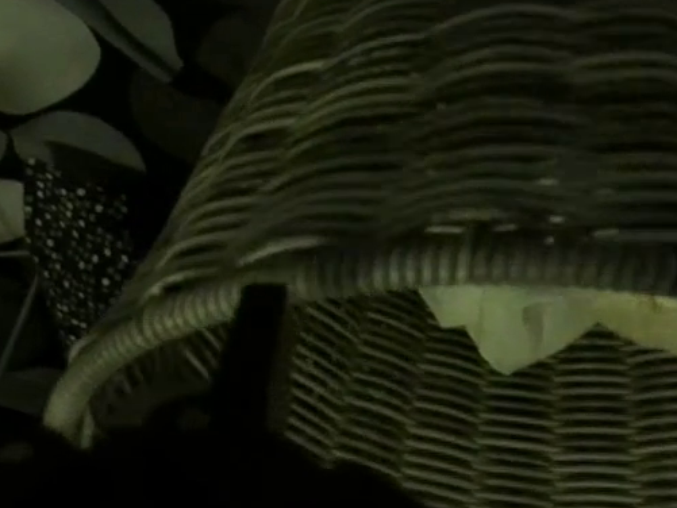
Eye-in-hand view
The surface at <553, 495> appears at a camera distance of 41.4 centimetres.
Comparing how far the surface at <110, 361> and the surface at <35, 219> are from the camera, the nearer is the surface at <110, 361>.
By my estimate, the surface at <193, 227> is 22.0 centimetres from the camera.
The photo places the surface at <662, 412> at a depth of 42.0 centimetres.
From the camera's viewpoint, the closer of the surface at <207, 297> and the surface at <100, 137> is the surface at <207, 297>.
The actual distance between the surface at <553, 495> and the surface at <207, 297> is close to 26.5 centimetres.
